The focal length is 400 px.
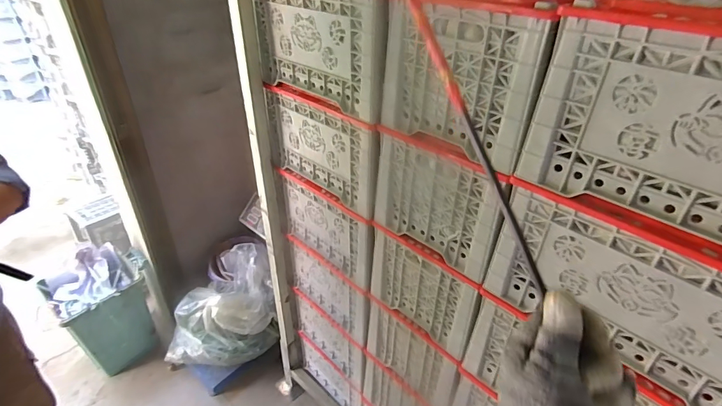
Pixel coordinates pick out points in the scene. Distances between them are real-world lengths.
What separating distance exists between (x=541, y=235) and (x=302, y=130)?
24.63 inches

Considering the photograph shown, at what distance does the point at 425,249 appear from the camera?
2.820 feet

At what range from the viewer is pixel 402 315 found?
1.01 m

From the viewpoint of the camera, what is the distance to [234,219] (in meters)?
1.91

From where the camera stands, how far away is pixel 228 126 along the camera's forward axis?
1.75 meters

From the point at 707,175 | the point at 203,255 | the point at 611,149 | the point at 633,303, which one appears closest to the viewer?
the point at 707,175

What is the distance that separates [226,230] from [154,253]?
1.043 ft

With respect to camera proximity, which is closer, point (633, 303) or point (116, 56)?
point (633, 303)

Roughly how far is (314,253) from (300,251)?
0.09m

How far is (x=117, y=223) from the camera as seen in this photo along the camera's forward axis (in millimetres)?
2132

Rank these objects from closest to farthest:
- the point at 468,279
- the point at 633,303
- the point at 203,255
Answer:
the point at 633,303 → the point at 468,279 → the point at 203,255

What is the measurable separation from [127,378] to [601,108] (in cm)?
209.6

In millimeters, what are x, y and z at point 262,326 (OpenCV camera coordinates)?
(-423, 529, 1714)

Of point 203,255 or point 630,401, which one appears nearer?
point 630,401

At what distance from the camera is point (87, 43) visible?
130.0 cm

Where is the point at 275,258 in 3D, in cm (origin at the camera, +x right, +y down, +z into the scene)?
(-29.0, 18.6, 134.9)

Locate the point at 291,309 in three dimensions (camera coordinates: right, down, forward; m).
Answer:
(-0.269, 0.411, 1.537)

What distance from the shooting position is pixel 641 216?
0.52 metres

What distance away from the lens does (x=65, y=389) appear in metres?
1.86

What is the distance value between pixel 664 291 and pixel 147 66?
1570 millimetres

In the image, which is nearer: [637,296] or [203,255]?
[637,296]

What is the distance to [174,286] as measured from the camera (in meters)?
1.83

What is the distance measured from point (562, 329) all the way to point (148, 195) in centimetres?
163.6
